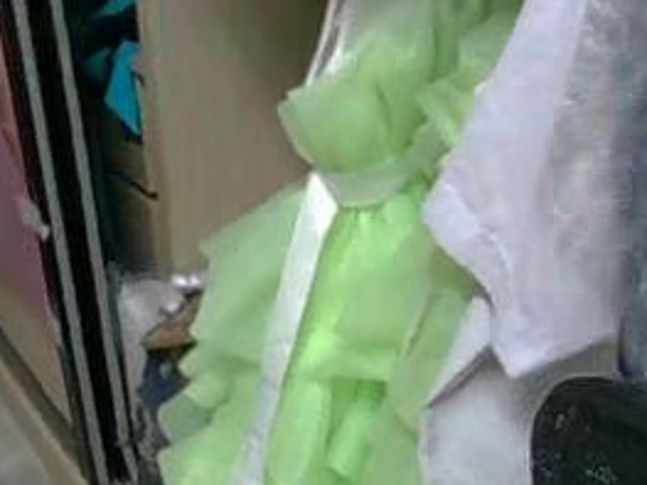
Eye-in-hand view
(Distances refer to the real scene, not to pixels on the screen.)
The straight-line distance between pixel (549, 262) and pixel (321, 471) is 12.2 inches.
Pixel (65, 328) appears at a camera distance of 40.2 inches.
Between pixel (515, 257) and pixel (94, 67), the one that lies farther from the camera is pixel (94, 67).
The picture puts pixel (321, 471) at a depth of 28.0 inches.
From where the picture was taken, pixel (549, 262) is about 18.2 inches away.
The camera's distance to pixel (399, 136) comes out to 24.8 inches.
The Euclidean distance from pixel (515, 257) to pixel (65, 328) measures 25.9 inches.
